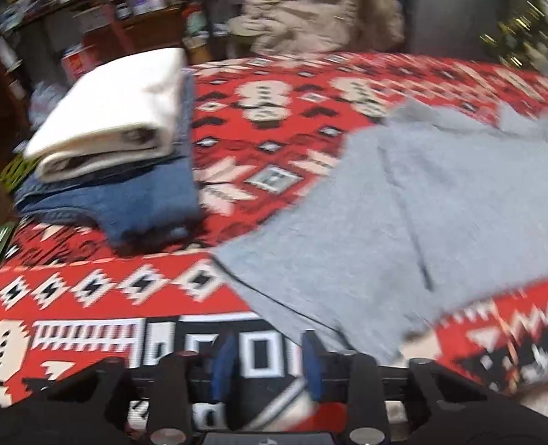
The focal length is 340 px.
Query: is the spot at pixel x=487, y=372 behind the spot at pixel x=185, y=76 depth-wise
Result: no
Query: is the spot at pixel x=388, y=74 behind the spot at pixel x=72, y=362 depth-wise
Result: yes
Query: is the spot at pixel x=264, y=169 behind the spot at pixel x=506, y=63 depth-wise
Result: no
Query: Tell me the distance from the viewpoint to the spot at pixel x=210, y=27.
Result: 1.399 m
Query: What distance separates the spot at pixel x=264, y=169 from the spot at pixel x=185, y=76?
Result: 0.231 m
